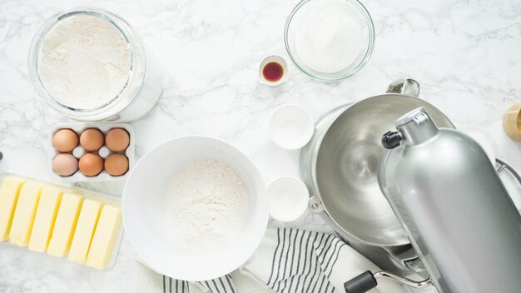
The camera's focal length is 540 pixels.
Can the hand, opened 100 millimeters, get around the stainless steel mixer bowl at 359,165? nope
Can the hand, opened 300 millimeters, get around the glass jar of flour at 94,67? yep
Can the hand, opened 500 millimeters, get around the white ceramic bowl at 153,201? yep
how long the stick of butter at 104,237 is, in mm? 115 millimeters
